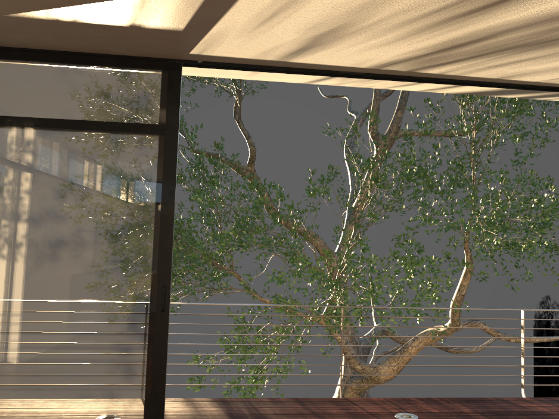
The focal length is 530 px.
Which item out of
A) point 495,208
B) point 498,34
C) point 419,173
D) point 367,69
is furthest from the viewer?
point 419,173

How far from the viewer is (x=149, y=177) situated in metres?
3.50

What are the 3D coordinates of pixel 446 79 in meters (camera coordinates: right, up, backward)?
(1.18, 0.92, -3.64)

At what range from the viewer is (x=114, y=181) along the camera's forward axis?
349 cm

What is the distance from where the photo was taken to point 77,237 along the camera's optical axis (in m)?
3.45

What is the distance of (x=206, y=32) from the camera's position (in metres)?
2.75

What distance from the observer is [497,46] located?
2625 mm

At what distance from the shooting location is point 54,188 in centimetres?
347

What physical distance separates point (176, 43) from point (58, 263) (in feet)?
5.16

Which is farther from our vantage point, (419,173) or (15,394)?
(419,173)

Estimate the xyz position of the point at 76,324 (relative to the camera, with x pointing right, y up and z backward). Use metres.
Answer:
(-1.27, -0.72, -3.41)

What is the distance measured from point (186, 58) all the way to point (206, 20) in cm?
101

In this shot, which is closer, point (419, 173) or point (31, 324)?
point (31, 324)

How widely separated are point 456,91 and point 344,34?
81.0 inches

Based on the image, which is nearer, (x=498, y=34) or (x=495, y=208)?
(x=498, y=34)

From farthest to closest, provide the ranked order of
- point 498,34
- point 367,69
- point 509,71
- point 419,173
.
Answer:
point 419,173 > point 367,69 > point 509,71 > point 498,34

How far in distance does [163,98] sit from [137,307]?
137 cm

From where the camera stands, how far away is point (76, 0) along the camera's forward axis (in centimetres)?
237

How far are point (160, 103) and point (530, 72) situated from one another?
7.85 ft

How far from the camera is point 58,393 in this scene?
3.38 m

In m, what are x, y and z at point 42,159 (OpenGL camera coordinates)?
(-1.51, 0.32, -3.47)

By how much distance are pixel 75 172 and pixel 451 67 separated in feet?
8.15

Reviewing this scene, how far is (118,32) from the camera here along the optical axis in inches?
114
